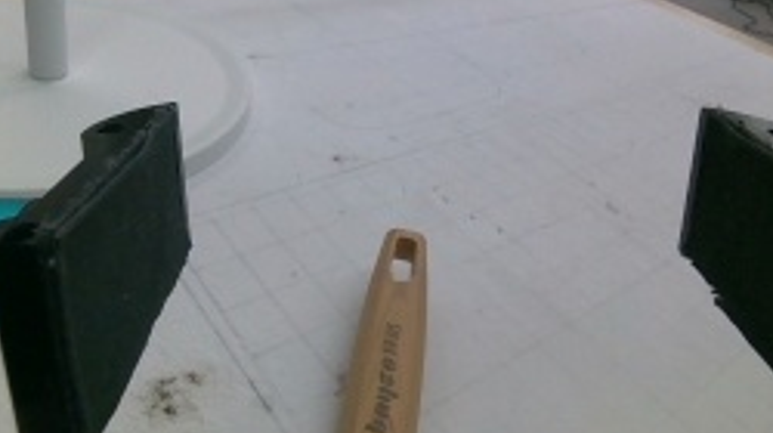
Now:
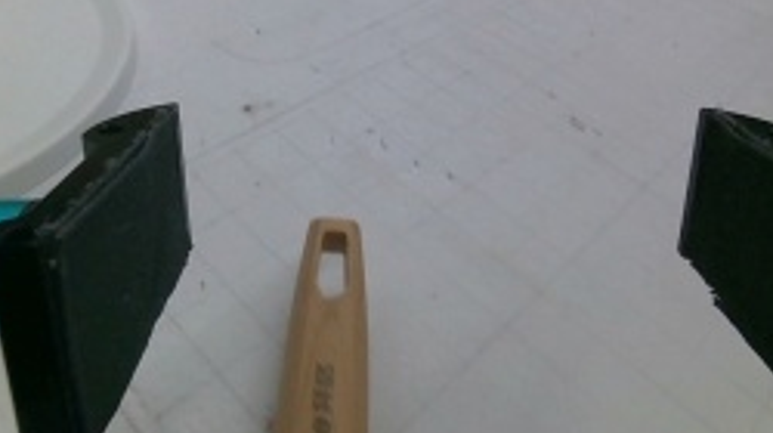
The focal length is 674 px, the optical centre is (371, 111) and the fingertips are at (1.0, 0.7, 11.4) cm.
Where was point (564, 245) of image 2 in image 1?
[592, 293]
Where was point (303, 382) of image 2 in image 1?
[375, 335]
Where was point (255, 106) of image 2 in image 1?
[342, 158]
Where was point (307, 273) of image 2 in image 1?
[382, 264]
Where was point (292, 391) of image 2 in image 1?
[364, 345]
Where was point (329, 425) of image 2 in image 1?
[394, 363]
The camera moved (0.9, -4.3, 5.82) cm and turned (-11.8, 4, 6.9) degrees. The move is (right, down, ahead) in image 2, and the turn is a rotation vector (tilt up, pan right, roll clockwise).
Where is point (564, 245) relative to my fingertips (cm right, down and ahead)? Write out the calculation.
In image 1: (592, 293)
Lens distortion: small
With the camera's turn undone = (592, 293) rotated by (11.8, -4, -6.9) degrees = (546, 125)
Disparity in y = 125 - 245 = -120 px
Pixels from centre = 125 - 111 = 14 px
Depth = (focal length * move down - pixels from centre * move ahead) / disparity = (674 * (-4.3) - 14 * 5.82) / (-120) = (-2898.2 - 81.48) / (-120) = -2979.68 / (-120) = 24.8 cm
Right of the camera = (x - centre x) * depth / focal length = (564 - 371) * 24.8 / 674 = 7.1 cm
Down from the camera = (y - centre y) * depth / focal length = (245 - 111) * 24.8 / 674 = 4.9 cm
Offset = (right, down, depth) - fingertips = (7.1, 4.9, 24.8) - (1.0, 0.7, 11.4) = (6.1, 4.2, 13.4) cm
Between the fingers? no
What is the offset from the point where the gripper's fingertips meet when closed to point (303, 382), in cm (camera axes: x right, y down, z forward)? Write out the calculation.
In image 1: (375, 335)
Lens distortion: small
With the camera's turn undone = (375, 335) rotated by (11.8, -4, -6.9) degrees = (346, 190)
Disparity in y = 190 - 382 = -192 px
Pixels from centre = 190 - 111 = 79 px
Depth = (focal length * move down - pixels from centre * move ahead) / disparity = (674 * (-4.3) - 79 * 5.82) / (-192) = (-2898.2 - 459.78) / (-192) = -3357.98 / (-192) = 17.5 cm
Right of the camera = (x - centre x) * depth / focal length = (303 - 371) * 17.5 / 674 = -1.8 cm
Down from the camera = (y - centre y) * depth / focal length = (382 - 111) * 17.5 / 674 = 7.0 cm
Offset = (right, down, depth) - fingertips = (-1.8, 7.0, 17.5) - (1.0, 0.7, 11.4) = (-2.8, 6.3, 6.1) cm
Between the fingers? no
